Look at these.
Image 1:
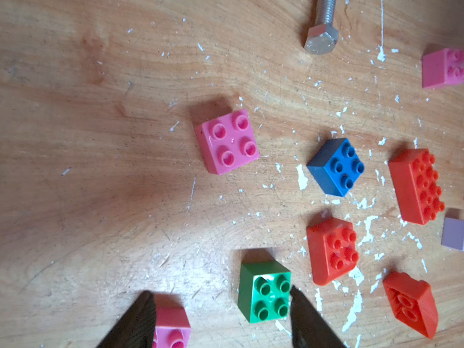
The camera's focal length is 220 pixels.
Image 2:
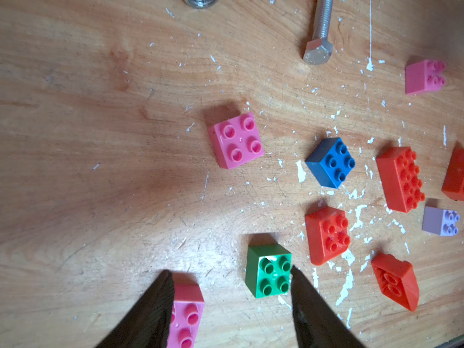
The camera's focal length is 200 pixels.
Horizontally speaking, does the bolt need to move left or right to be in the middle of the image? left
